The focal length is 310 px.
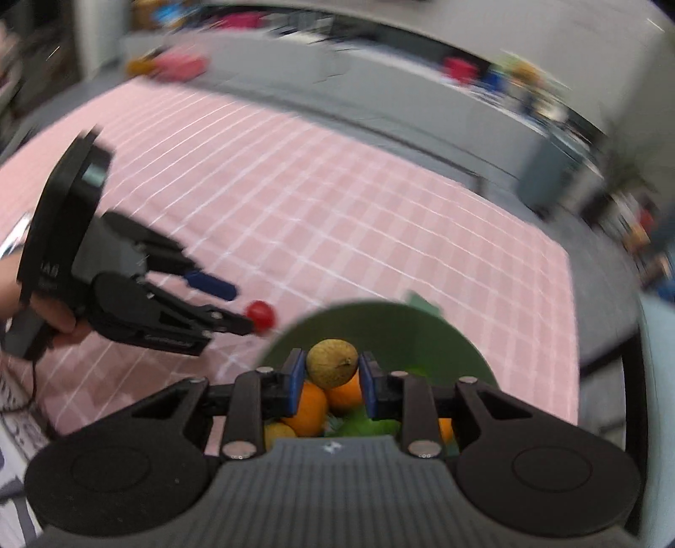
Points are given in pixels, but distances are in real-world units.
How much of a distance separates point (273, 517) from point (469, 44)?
6.226 ft

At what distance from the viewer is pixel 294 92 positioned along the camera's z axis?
1.583m

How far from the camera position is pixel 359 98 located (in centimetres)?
148.6

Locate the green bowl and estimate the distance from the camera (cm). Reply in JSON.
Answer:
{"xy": [459, 344], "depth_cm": 23.9}

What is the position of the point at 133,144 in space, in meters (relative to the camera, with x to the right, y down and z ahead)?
(-0.369, -0.256, 0.455)

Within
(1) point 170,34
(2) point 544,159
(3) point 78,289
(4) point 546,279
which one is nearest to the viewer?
(3) point 78,289

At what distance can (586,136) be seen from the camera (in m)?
1.227

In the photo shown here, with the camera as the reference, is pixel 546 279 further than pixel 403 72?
No

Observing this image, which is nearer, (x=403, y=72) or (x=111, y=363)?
(x=111, y=363)

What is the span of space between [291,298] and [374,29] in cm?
180.6

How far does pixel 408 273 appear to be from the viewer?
1.231 feet

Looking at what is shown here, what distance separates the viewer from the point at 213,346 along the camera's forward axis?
0.934ft

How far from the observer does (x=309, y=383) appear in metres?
0.246

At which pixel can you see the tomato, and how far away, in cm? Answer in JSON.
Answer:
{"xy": [260, 314], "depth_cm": 28.8}

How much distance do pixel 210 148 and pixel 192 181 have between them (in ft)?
0.311

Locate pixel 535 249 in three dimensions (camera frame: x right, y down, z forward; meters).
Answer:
(0.339, -0.057, 0.454)

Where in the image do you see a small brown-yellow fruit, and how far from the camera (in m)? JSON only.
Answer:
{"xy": [331, 363], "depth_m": 0.141}

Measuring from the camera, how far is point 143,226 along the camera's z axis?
232 millimetres

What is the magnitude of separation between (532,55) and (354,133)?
43.48 inches

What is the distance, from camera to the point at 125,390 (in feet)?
0.788
